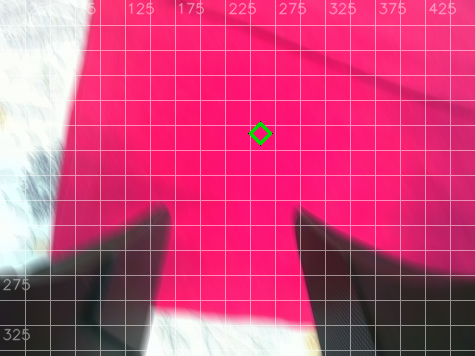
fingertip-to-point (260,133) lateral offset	right 2.3 cm
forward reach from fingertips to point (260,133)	9.2 cm
